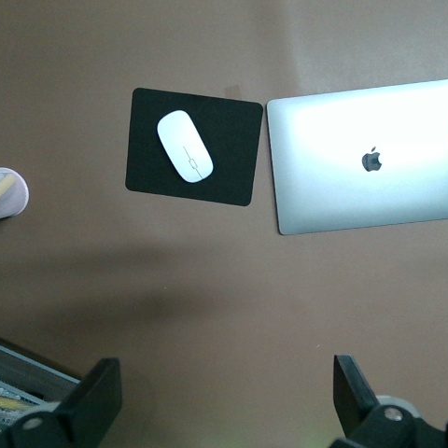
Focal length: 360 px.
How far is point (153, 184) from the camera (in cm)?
58.4
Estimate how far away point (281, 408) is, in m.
0.639
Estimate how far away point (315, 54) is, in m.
0.543
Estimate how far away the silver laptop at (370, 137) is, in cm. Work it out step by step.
Real size ≈ 20.9 cm
Edge pixels: (366, 89), (380, 225)
Size in the image = √((380 - 366)² + (225 - 89)²) = 137 px
Depth = focal length × real size / size in the image = 360 × 20.9 / 137 = 54.9 cm
